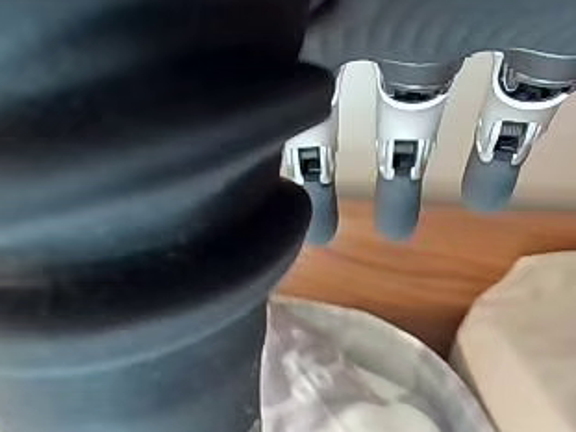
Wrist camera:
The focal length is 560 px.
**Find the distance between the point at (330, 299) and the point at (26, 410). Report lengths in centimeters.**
~41.7 cm

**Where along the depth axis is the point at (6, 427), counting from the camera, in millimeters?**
~73 mm

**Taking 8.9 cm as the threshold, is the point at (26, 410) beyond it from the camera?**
no

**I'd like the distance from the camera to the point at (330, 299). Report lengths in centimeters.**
~47.8 cm

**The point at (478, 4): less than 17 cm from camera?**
yes

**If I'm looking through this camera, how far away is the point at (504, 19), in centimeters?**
~8.2 cm

